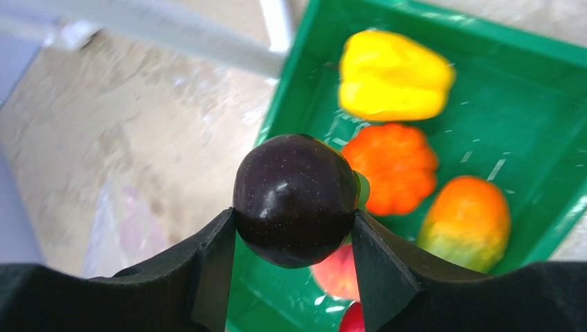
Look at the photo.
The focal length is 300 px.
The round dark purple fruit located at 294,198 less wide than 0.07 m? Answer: yes
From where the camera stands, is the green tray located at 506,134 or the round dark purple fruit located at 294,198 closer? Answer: round dark purple fruit
